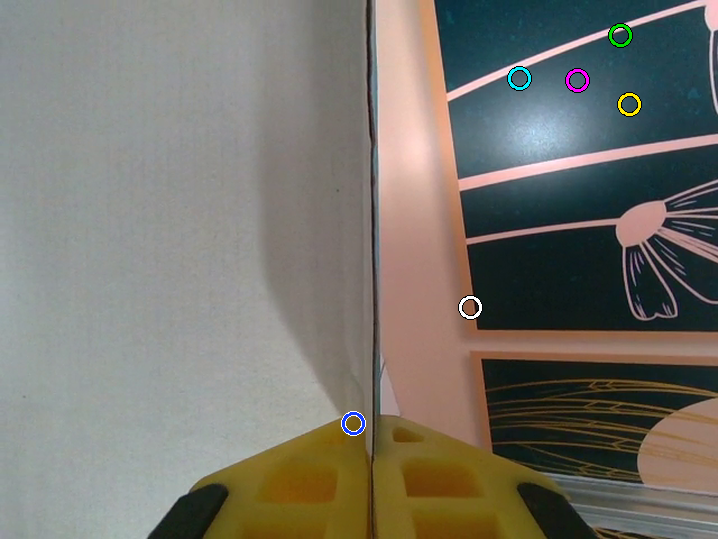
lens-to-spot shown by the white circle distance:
17.3 inches
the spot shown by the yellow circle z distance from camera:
11.6 inches
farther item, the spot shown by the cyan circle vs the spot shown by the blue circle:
the spot shown by the cyan circle
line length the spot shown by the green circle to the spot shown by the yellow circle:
1.8 inches
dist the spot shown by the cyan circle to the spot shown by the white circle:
8.5 inches
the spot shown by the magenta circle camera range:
11.6 inches
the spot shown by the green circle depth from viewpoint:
10.8 inches
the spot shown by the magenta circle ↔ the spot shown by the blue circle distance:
11.9 inches
